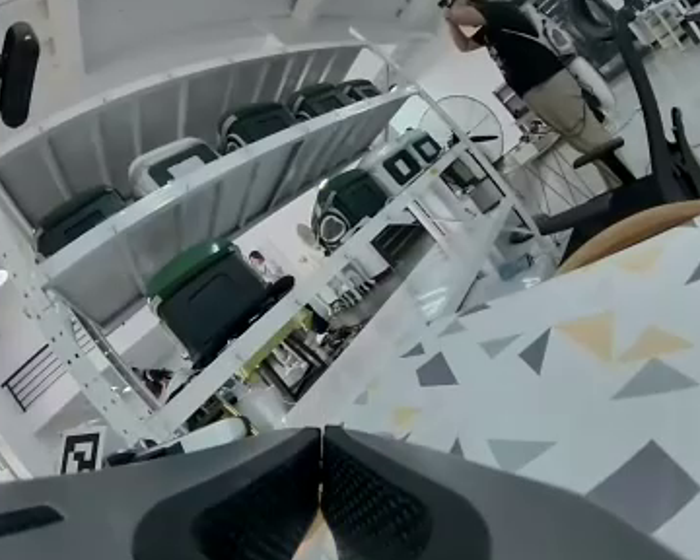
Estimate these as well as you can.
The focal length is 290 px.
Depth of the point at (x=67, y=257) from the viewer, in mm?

Somewhere near 488 mm.

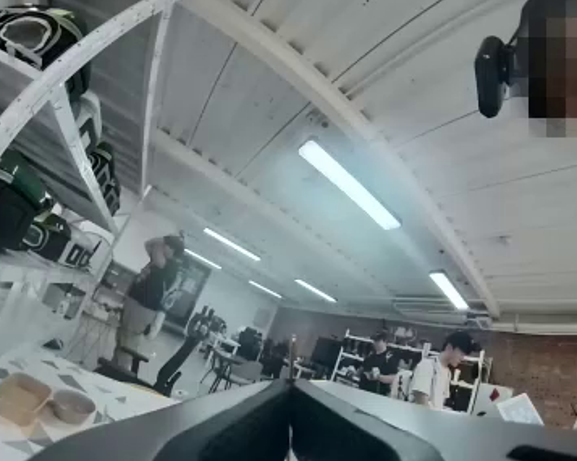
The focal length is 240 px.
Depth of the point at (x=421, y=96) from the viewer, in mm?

Somewhere near 1496 mm.

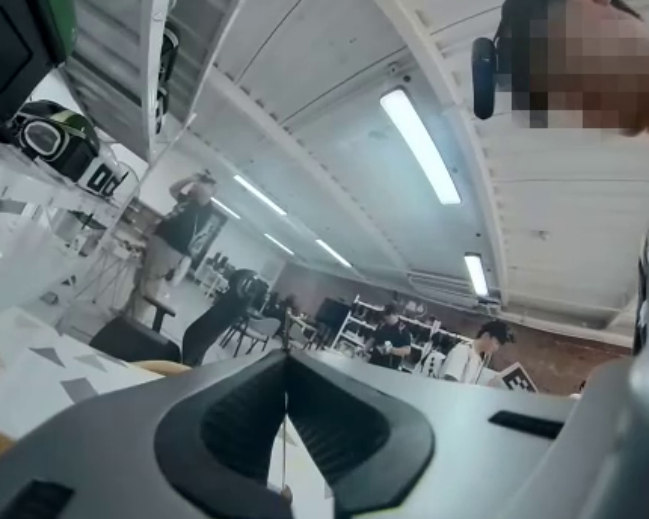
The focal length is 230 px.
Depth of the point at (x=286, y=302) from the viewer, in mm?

Somewhere near 4790 mm.

